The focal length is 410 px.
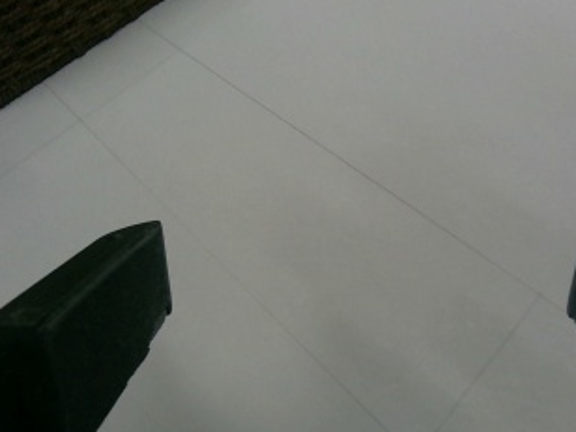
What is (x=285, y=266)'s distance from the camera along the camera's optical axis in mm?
216

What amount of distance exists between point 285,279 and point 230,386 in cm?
5.6

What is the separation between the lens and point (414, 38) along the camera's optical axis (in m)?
0.28

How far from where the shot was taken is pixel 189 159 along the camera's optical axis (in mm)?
268

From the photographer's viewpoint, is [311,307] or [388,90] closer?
[311,307]

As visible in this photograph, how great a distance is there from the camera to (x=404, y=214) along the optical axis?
21.5 centimetres

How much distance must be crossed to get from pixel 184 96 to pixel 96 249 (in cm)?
24.1

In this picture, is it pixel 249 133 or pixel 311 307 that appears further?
pixel 249 133

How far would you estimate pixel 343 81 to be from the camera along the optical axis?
0.898 feet

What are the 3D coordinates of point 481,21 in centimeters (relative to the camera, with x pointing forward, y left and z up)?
(27.5, -13.8, 13.9)

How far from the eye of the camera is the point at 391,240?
20.9 centimetres

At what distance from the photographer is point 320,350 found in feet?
0.62

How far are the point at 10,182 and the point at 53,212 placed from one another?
0.05 meters

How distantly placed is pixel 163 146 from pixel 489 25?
0.24 m

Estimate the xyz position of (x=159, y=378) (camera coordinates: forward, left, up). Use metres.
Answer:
(0.202, 0.061, -0.078)

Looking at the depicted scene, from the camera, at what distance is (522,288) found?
0.18 meters

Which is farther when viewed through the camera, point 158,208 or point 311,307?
point 158,208
